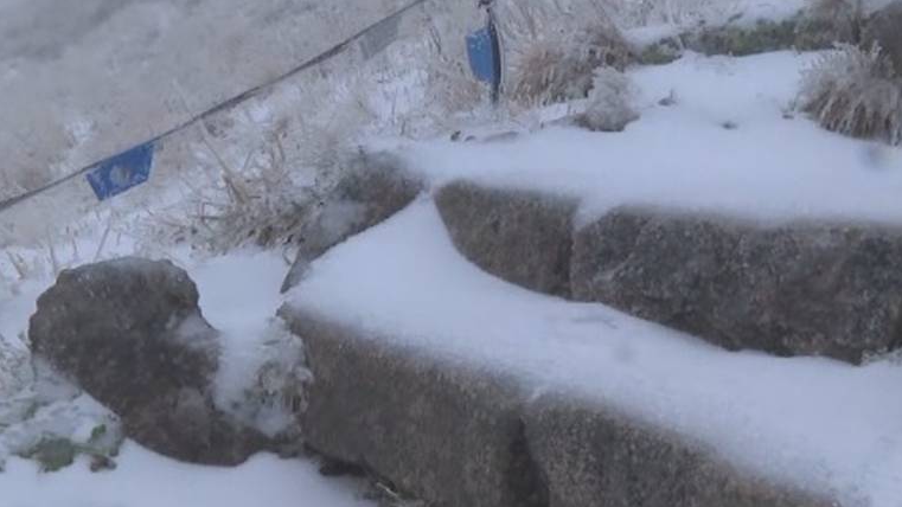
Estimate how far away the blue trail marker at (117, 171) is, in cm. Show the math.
Opposite edges: (86, 179), (157, 146)
Actual size across the view ≈ 31.9 cm
Apparent size = √((157 - 86)² + (179 - 146)²) = 78 px
Focal length ≈ 1200 px
Depth = focal length · actual size / apparent size = 1200 · 31.9 / 78 = 490.8 cm
